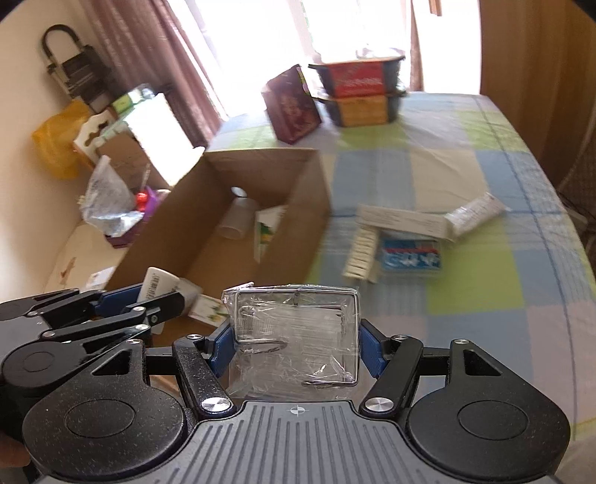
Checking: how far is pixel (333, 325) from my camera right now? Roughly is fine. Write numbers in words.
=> five inches
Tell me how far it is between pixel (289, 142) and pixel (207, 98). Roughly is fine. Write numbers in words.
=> forty-seven inches
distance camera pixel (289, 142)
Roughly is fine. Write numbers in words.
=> twenty-three inches
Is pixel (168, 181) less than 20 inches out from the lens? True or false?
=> false
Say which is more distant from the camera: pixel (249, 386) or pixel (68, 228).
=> pixel (68, 228)
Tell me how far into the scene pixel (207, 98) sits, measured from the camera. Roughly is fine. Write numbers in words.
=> fifty-five inches
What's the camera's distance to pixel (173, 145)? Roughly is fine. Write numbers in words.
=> forty-nine inches
